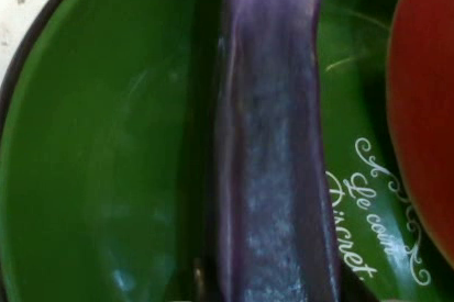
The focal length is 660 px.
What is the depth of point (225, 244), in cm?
16.8
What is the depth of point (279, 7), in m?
0.184
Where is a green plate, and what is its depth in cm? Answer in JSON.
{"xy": [99, 146], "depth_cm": 21.9}
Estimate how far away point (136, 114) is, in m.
0.228
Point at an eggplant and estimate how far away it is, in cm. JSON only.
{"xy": [275, 242], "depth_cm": 16.6}
